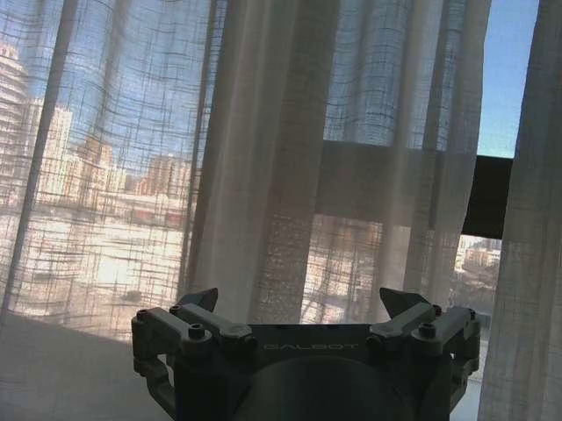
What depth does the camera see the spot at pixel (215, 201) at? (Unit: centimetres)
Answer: about 265.3 cm
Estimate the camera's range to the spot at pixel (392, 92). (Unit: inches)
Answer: about 92.5 in
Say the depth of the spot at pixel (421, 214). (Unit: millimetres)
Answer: about 2337 mm
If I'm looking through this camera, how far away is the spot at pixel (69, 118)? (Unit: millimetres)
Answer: about 2787 mm
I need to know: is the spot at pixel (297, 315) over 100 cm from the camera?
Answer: yes
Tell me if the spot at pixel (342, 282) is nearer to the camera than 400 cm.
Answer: yes
